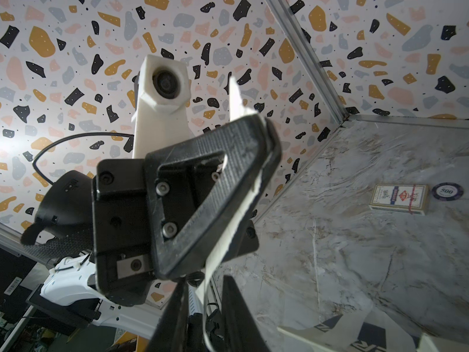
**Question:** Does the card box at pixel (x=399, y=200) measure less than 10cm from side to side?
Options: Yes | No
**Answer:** Yes

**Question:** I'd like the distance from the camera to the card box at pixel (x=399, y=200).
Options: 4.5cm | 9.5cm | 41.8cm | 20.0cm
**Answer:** 41.8cm

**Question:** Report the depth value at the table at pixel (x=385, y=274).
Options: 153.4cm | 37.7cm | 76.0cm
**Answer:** 37.7cm

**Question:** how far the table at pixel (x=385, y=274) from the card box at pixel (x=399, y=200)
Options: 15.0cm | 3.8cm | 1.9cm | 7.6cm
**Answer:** 15.0cm

